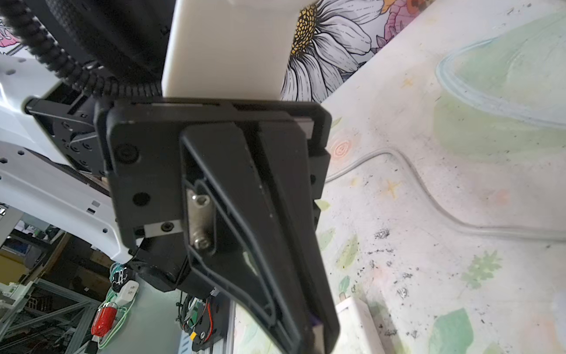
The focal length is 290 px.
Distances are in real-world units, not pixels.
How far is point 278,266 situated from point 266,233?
0.01m

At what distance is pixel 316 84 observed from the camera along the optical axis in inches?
25.16

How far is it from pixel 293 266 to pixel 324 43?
0.57 m

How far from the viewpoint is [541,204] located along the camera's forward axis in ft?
0.73

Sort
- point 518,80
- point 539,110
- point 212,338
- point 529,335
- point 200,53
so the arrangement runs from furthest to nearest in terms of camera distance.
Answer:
1. point 212,338
2. point 518,80
3. point 539,110
4. point 529,335
5. point 200,53

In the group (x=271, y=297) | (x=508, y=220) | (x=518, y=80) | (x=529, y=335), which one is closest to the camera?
(x=271, y=297)

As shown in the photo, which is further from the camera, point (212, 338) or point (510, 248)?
point (212, 338)

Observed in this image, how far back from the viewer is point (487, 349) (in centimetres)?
19.1

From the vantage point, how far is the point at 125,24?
0.552 feet

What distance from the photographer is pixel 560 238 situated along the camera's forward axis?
0.656 feet

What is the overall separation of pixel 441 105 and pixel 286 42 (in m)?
0.32

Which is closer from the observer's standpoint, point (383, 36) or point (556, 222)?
point (556, 222)

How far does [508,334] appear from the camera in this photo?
188 millimetres

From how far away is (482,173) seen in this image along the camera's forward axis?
276 mm

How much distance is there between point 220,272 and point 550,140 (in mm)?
302

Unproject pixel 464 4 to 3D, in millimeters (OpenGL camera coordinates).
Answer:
(284, 247, -463)

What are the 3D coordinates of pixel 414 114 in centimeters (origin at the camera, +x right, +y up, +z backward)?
(18.0, 7.7, -39.5)

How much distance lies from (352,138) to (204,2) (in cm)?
38.1

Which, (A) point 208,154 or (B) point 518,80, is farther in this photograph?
(B) point 518,80

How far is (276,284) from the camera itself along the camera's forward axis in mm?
91

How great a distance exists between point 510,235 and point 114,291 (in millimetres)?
844

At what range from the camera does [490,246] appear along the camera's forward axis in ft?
0.76

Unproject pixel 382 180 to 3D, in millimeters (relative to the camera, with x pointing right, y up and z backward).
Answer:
(128, -5, -366)
